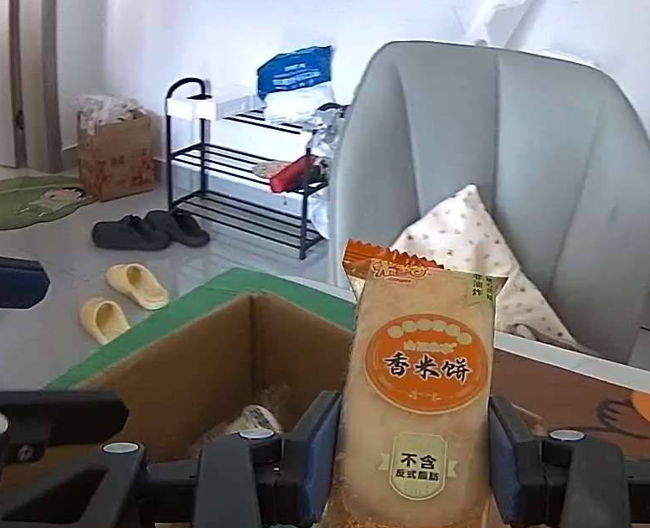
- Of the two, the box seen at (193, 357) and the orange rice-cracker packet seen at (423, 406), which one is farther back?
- The box
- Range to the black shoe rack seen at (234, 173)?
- Roughly 2.36 m
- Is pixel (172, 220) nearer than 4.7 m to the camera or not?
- Yes
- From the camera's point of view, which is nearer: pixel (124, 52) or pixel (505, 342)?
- Pixel (505, 342)
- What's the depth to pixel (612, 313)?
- Roughly 0.83 m
